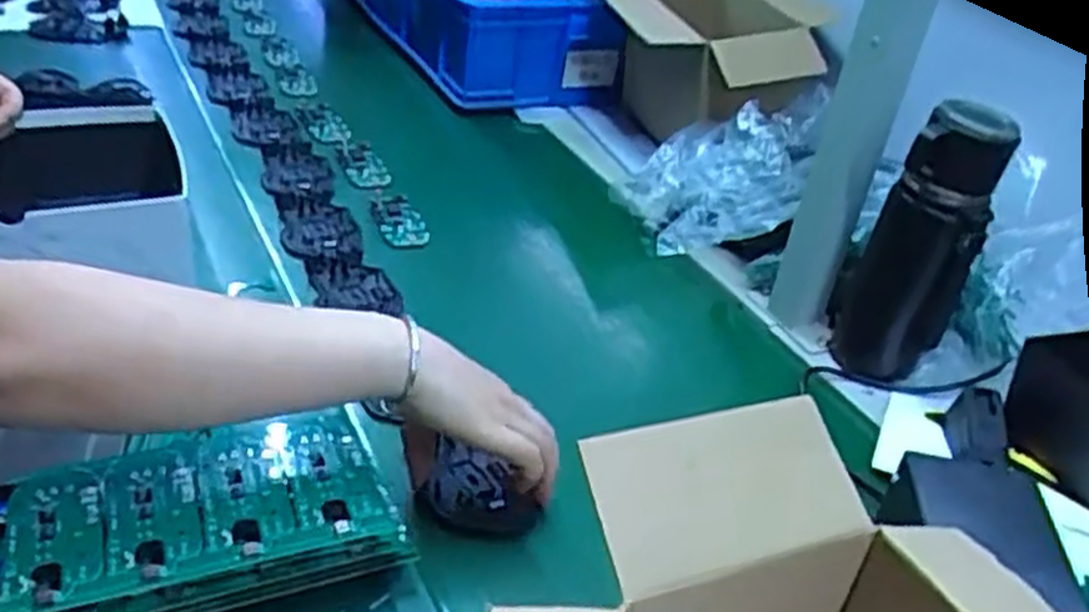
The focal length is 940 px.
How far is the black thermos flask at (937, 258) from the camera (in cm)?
77.7
